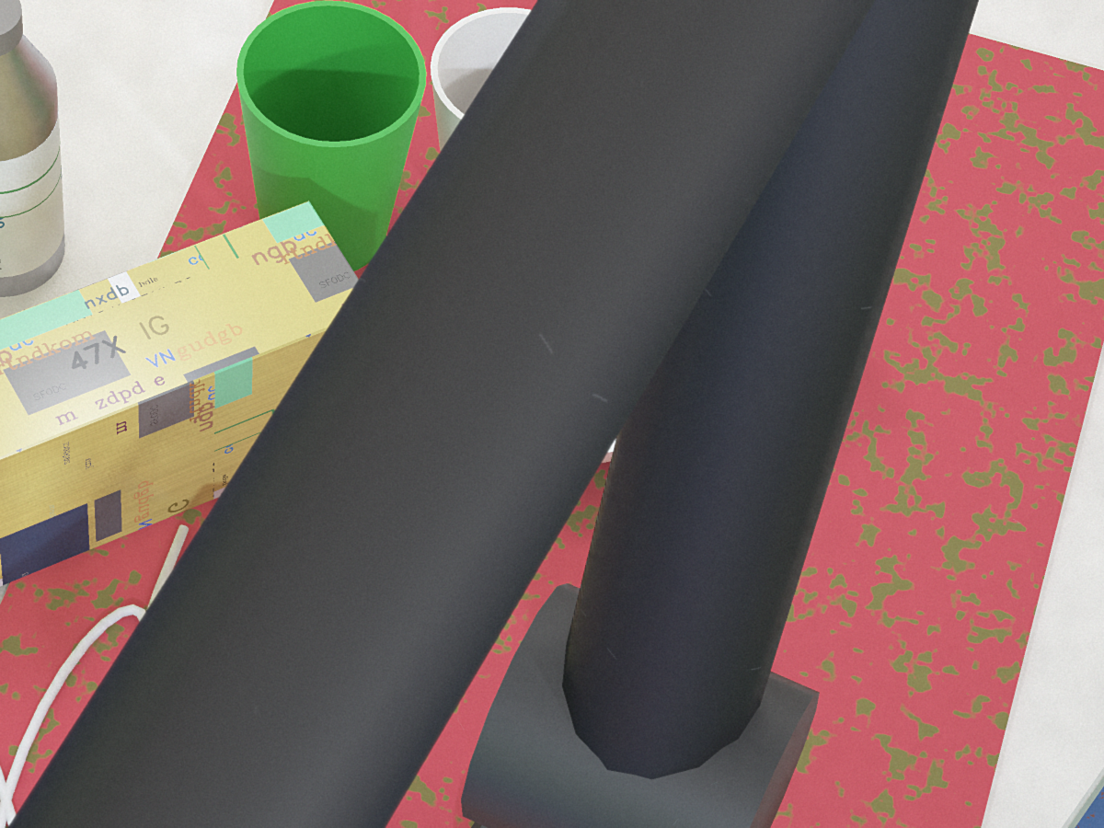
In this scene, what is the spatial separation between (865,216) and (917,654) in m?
0.48

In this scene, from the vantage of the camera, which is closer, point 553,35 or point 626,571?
point 553,35

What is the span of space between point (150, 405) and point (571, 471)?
2.133 ft

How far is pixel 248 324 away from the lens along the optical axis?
147.6cm

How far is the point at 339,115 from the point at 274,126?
9.3 centimetres

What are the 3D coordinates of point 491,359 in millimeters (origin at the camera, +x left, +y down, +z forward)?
(14, -12, 813)

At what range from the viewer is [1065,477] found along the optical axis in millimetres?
1582

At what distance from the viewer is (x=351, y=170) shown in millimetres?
1533

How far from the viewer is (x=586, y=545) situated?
1.54 m

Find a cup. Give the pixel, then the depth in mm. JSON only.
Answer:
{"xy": [331, 98], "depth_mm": 1600}

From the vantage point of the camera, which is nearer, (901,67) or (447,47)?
(901,67)

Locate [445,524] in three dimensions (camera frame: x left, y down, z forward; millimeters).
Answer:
(24, 25, 800)

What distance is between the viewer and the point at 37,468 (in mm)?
1448

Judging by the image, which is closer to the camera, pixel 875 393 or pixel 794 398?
pixel 794 398

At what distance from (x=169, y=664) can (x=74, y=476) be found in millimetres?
693

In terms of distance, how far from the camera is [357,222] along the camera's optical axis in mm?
1574

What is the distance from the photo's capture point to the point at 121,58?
5.498 feet

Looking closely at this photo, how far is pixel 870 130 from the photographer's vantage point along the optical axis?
3.437 ft
